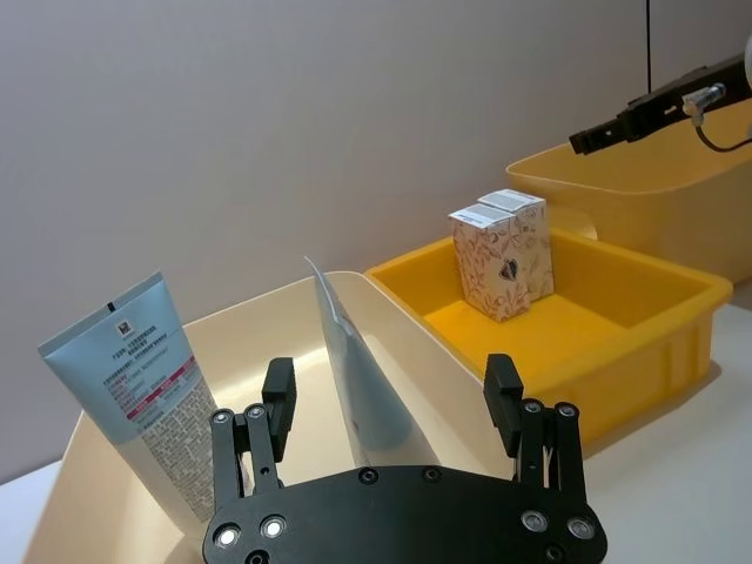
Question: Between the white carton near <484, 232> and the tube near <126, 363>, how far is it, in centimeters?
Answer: About 28.6 centimeters apart.

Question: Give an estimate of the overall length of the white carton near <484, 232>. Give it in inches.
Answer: It's about 4.3 inches long.

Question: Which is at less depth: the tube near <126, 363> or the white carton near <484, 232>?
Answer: The tube, it seems.

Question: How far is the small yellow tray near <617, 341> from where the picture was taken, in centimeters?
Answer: Maybe 26.6 centimeters.

